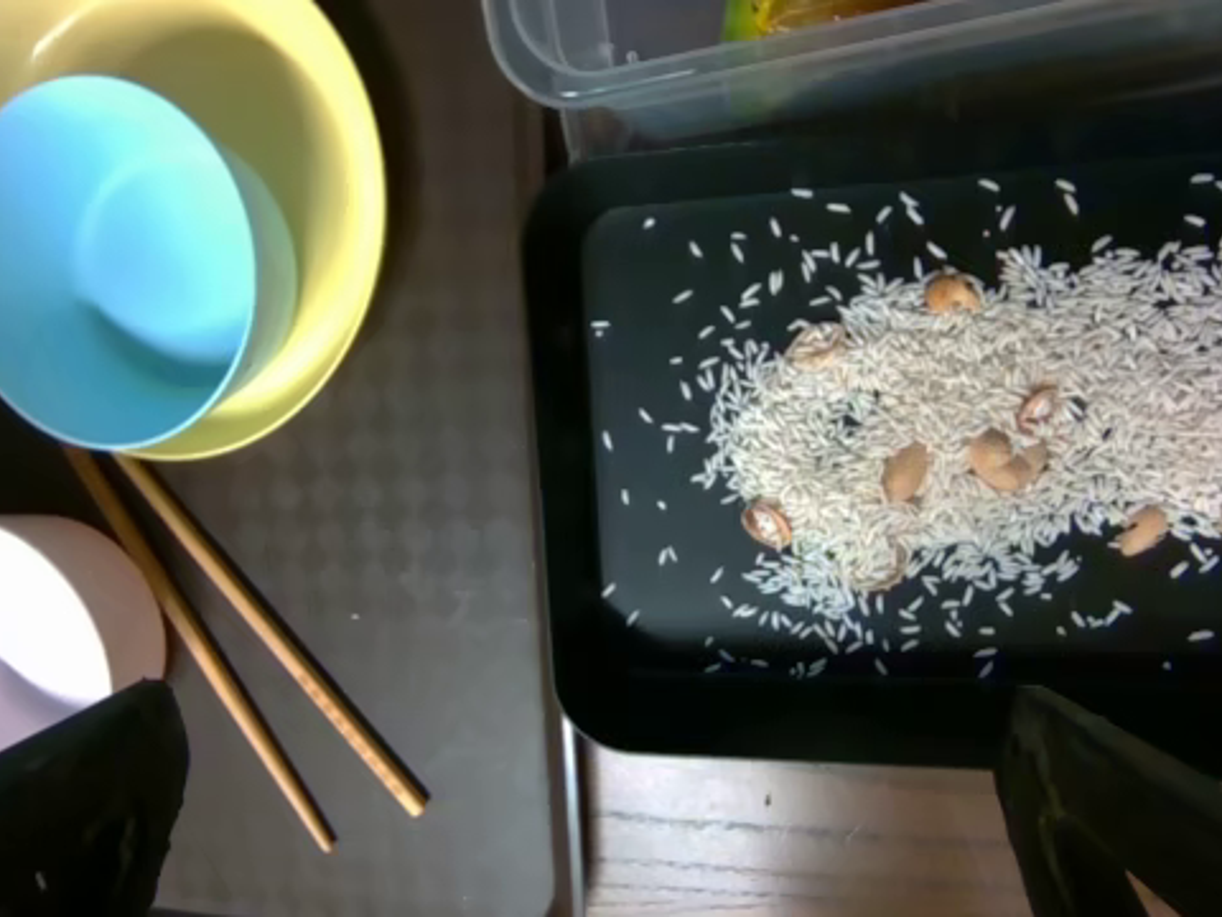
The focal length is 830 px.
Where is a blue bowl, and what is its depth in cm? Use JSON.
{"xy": [98, 233], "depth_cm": 31.7}
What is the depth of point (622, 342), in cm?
28.8
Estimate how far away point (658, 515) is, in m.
0.295
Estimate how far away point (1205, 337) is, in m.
0.249
